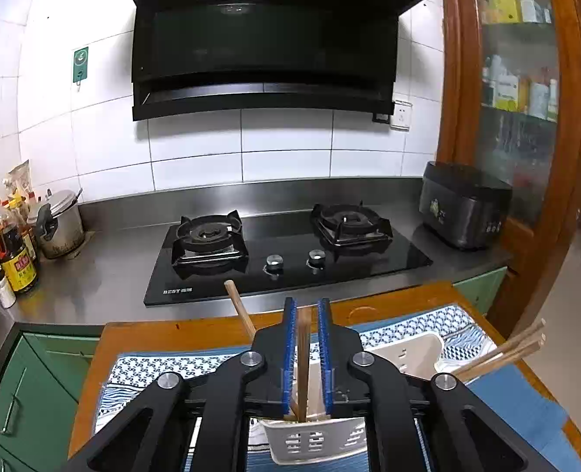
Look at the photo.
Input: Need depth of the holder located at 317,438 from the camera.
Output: 195 mm
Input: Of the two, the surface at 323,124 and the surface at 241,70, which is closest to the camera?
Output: the surface at 241,70
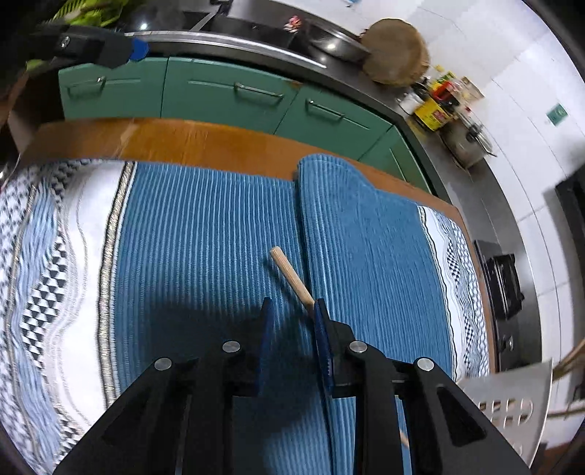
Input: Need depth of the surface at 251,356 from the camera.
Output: 76 mm
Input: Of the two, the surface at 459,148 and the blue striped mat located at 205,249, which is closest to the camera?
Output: the blue striped mat located at 205,249
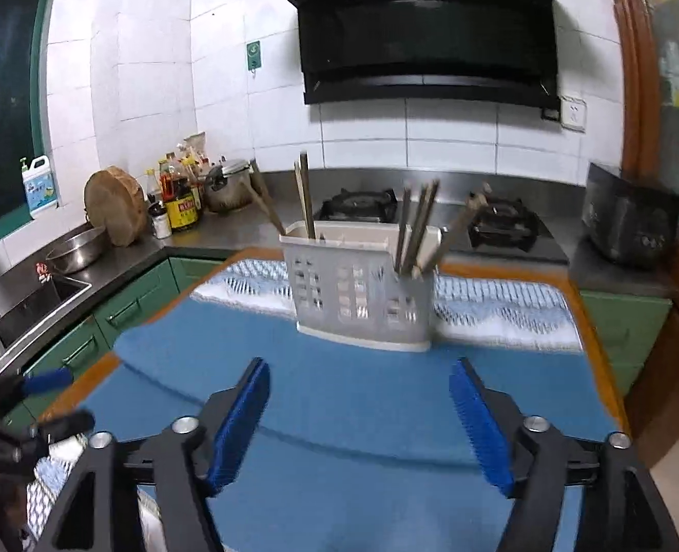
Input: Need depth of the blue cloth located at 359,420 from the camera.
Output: 304 mm
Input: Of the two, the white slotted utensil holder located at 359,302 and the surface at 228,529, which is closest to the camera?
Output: the surface at 228,529
